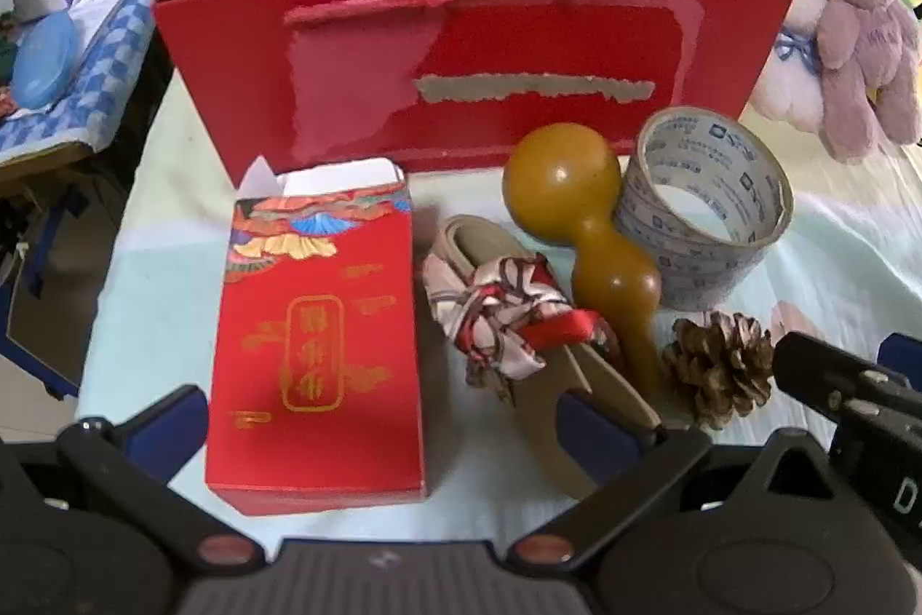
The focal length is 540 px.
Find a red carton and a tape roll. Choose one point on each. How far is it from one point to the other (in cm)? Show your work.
Red carton: at (317, 351), depth ≈ 19.7 cm
Tape roll: at (706, 206), depth ≈ 24.3 cm
Gap in the image plane ≈ 19.9 cm
Depth gap = 24.3 - 19.7 = 4.6 cm
Total distance = sqrt(gap in the image plane^2 + depth gap^2) = sqrt(19.9^2 + 4.6^2) = 20.4 cm
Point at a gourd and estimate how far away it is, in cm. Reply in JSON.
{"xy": [583, 220], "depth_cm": 22.6}
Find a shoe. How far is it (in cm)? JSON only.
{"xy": [517, 330], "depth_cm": 17.6}
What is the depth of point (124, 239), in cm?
29.1
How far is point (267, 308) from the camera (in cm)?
21.0
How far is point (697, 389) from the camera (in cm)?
18.6
